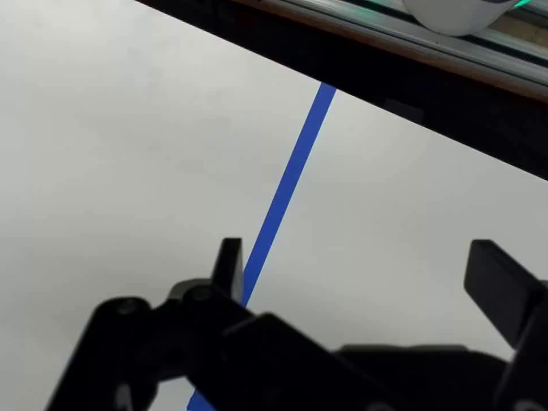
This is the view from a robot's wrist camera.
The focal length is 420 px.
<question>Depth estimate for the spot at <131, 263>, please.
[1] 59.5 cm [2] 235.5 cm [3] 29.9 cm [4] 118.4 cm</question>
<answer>1</answer>
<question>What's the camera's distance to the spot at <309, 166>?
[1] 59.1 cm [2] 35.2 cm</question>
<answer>1</answer>
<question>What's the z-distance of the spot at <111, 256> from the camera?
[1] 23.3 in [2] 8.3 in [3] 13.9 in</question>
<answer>1</answer>
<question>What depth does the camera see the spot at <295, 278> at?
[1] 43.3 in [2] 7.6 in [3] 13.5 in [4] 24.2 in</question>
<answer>4</answer>
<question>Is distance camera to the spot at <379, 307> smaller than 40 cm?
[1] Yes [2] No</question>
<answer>2</answer>
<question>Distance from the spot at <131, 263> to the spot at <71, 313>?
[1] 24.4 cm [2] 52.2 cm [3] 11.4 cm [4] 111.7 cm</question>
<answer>3</answer>
